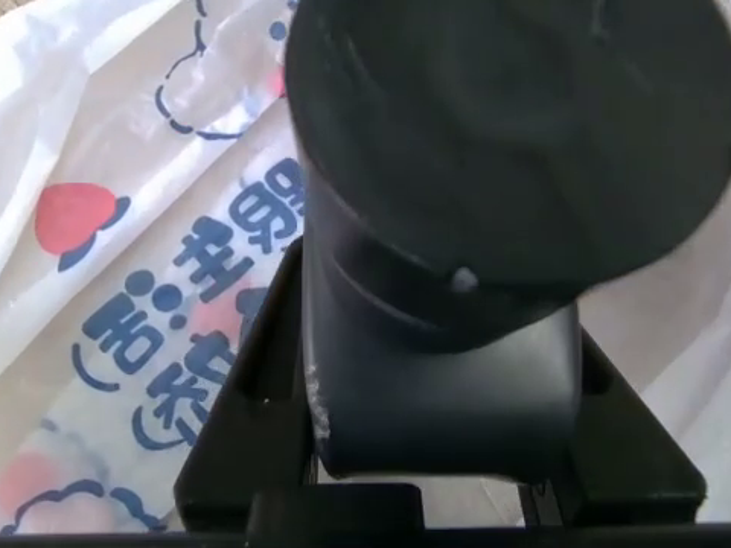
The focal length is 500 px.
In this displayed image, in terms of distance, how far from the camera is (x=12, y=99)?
0.14 meters

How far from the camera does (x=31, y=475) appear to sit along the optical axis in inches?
5.67

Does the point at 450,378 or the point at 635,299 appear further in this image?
the point at 635,299

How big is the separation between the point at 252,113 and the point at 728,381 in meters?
0.19

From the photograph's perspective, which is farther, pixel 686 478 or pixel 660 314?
pixel 660 314

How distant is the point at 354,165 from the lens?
0.146 ft

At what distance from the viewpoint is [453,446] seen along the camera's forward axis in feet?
0.22

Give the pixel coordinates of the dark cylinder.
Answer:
(495, 198)

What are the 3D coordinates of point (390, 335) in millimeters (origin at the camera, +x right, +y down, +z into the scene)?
(3, 8, 63)

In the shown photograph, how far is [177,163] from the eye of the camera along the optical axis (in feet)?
0.54

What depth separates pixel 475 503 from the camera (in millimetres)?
155

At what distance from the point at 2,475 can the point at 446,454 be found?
0.14 m

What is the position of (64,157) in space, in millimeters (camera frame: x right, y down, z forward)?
(-93, -36, 153)

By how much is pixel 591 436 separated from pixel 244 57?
0.14 metres

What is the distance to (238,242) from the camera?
0.17 metres

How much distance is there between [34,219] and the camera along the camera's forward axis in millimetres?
152

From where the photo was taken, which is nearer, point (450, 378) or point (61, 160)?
point (450, 378)

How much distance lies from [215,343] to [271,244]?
0.125ft
